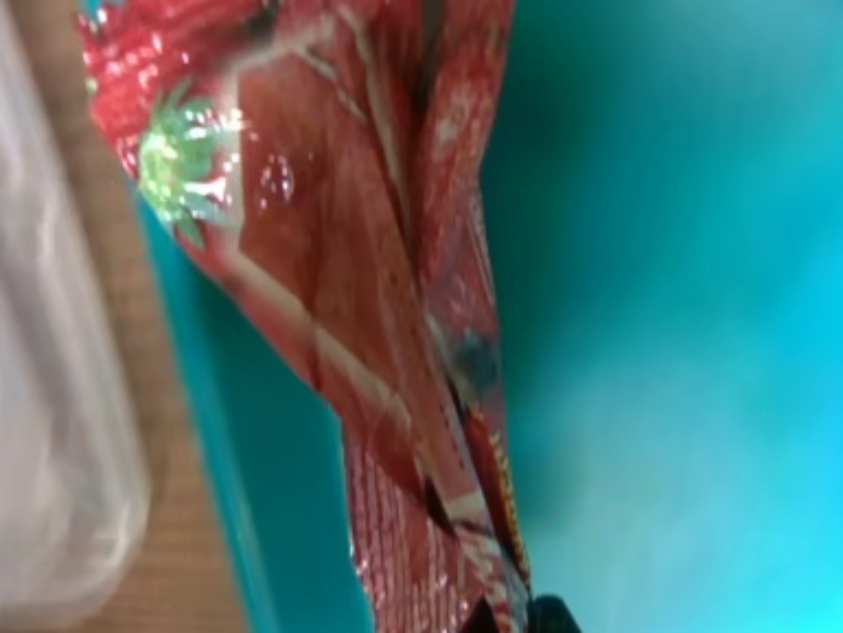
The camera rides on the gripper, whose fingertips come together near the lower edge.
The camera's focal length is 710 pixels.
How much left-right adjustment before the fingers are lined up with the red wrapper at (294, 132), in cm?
2.2 to the left
